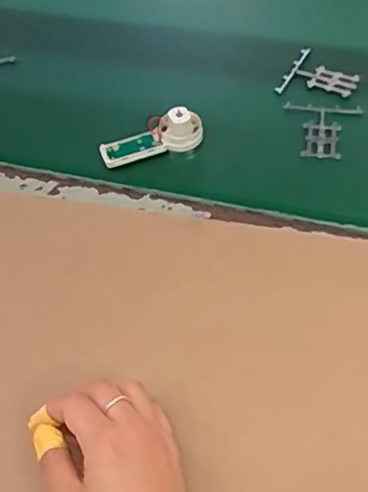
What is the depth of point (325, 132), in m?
0.494
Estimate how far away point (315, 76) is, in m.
0.529
